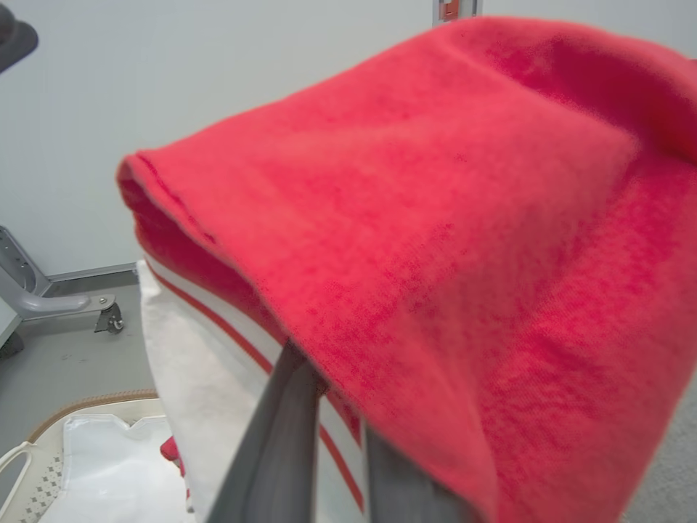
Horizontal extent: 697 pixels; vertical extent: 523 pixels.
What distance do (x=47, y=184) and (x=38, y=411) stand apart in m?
0.45

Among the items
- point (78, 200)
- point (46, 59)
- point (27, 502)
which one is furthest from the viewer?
point (78, 200)

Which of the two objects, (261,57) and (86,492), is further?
(261,57)

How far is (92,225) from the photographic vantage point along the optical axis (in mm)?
747

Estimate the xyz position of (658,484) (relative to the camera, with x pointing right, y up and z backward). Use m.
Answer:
(0.148, -0.107, -0.170)

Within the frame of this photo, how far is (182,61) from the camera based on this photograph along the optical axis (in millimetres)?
582

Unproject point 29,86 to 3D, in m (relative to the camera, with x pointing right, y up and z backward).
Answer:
(-0.558, 0.308, -0.568)

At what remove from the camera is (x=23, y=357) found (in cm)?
72.5

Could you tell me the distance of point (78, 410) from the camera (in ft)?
1.47

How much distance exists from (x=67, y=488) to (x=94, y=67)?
0.65 metres

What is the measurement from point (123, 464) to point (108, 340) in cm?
36.1

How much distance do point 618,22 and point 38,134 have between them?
1.07 meters

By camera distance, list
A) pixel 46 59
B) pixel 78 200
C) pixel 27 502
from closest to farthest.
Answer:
pixel 27 502 → pixel 46 59 → pixel 78 200

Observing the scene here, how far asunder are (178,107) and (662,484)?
754 millimetres

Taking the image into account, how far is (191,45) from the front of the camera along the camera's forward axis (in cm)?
56.9

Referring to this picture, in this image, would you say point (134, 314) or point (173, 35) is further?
point (134, 314)

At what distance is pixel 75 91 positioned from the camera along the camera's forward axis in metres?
0.58

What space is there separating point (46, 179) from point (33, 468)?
54.7 cm

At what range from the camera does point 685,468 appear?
0.17m

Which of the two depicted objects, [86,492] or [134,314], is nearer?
[86,492]

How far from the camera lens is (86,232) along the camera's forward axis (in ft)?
2.48

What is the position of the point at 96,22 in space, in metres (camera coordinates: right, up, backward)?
(-0.404, 0.385, -0.529)

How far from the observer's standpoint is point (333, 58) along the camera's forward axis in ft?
2.01
